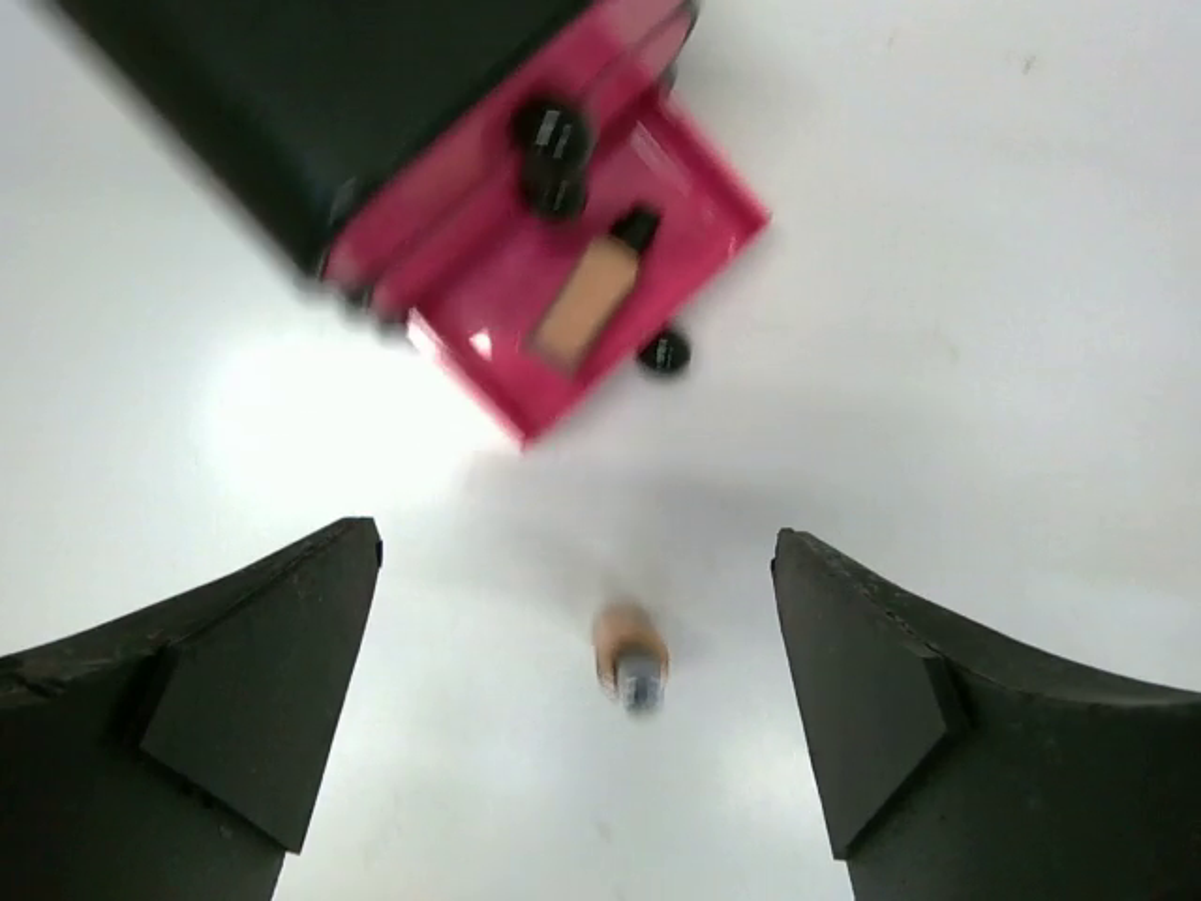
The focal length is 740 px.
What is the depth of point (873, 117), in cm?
41.1
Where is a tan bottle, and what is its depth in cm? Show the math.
Pixel: (603, 280)
Opposite edges: (550, 360), (648, 207)
Size in the image = √((648 - 550)² + (360 - 207)²) = 182 px
Real size ≈ 9.2 cm
Depth = focal length · real size / size in the image = 740 · 9.2 / 182 = 37.4 cm
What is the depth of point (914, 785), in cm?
8.3
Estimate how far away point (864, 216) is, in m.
0.413
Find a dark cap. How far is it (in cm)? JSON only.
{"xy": [635, 229], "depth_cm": 37.0}
